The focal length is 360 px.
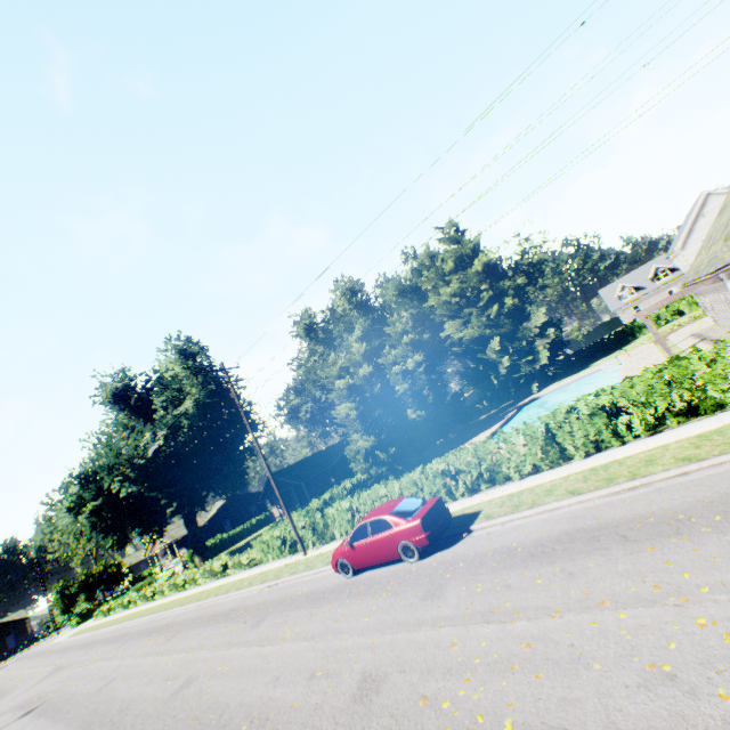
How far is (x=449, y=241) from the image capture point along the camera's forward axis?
4800 cm

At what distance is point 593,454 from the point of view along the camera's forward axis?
39.5 ft

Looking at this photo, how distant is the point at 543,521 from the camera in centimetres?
941

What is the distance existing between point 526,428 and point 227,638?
1317 cm

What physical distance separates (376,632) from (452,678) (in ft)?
9.74

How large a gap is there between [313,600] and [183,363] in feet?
105

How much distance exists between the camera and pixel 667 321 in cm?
4484

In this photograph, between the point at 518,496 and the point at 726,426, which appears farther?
the point at 518,496

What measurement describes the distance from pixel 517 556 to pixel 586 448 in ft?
18.0

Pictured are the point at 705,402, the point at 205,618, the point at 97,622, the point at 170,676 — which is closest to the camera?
the point at 705,402

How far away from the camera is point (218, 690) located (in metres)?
9.46

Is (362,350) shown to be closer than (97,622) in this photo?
Yes

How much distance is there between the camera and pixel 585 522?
8.26 m

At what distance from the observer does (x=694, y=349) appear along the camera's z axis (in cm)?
1083

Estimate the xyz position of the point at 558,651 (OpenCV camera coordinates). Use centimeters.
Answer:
(274, 406, 517)

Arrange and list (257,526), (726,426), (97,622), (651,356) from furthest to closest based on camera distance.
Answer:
(257,526) → (97,622) → (651,356) → (726,426)

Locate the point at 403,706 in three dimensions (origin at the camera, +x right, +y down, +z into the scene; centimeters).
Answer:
(59, 530, 566)

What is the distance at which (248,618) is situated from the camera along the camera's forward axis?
1423cm

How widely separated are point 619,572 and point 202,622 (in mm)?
18730

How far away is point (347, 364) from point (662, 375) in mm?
27674

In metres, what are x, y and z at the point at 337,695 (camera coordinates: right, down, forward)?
(-0.52, 6.13, 6.77)

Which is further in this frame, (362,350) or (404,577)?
(362,350)

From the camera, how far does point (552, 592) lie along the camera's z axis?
6.48 meters
